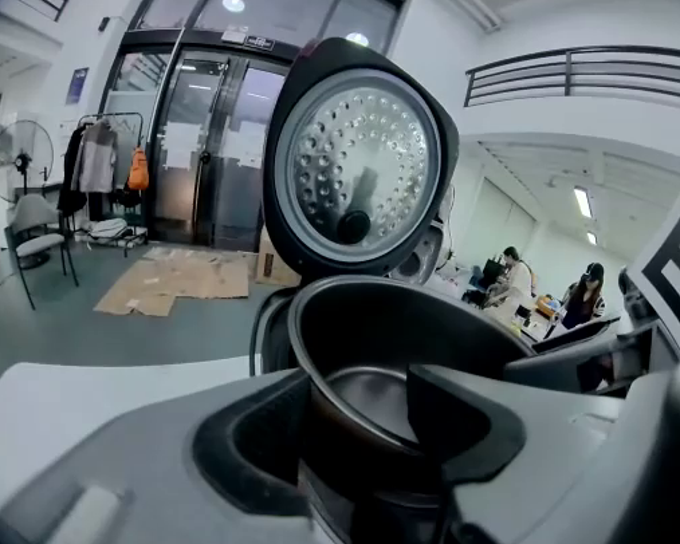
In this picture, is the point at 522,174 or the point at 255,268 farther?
the point at 522,174

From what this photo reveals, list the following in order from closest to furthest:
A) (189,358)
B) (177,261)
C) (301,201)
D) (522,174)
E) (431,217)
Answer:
1. (301,201)
2. (431,217)
3. (189,358)
4. (177,261)
5. (522,174)

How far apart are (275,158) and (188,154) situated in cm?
285.7

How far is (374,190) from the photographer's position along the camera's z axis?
9.60 inches

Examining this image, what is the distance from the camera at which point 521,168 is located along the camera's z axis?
259.2 centimetres

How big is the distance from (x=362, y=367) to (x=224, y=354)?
1.313 meters

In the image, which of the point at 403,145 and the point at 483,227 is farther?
the point at 483,227

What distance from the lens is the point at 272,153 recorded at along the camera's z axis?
164mm

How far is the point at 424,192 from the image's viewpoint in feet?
0.901

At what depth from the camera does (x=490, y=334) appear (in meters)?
0.143

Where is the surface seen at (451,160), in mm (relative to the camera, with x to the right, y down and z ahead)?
(158, -164, 246)

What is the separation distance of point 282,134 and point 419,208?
0.707ft

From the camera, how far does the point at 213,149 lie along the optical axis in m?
2.044

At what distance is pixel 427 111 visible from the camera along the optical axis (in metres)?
0.199

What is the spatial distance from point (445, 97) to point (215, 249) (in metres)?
3.871

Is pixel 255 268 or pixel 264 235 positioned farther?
pixel 255 268

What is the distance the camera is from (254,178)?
2355 millimetres

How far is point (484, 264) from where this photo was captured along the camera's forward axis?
4005mm

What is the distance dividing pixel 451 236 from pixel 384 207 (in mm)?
3624

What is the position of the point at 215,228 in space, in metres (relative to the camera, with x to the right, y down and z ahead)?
(-1.656, -0.570, 2.466)

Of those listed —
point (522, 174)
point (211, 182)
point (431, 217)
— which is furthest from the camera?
point (522, 174)

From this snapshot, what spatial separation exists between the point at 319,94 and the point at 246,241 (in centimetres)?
284.0

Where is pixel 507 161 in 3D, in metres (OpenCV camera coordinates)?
(2.964, -2.015, 2.661)
